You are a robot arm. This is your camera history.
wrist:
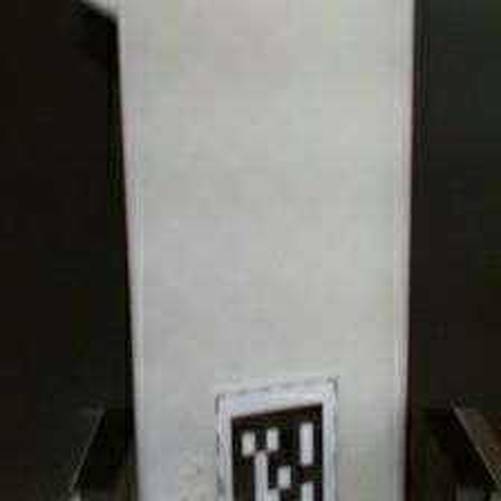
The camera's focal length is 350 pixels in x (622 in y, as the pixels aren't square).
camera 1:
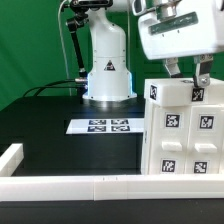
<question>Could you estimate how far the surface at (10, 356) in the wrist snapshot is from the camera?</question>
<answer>0.194 m</answer>
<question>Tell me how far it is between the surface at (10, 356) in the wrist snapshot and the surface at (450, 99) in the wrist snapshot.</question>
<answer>0.263 m</answer>
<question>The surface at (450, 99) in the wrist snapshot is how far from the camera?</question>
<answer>0.209 m</answer>
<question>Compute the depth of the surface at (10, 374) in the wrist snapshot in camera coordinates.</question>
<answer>0.195 m</answer>
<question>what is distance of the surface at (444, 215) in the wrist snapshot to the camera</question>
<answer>0.214 m</answer>
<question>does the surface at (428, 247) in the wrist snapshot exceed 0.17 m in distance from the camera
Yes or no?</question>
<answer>yes</answer>
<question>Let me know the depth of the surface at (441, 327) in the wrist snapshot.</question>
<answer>0.219 m</answer>
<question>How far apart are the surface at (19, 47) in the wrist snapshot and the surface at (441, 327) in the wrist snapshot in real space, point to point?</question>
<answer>0.253 m</answer>
